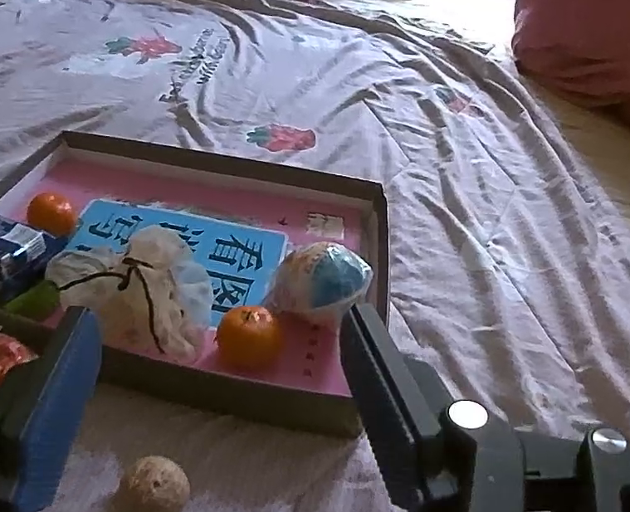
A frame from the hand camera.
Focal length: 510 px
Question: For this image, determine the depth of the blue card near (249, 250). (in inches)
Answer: About 15.1 in from the camera.

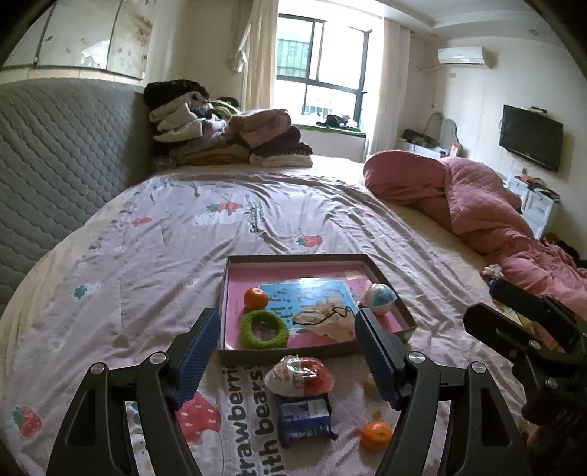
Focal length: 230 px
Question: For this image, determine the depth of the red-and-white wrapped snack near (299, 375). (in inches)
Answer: About 8.5 in from the camera.

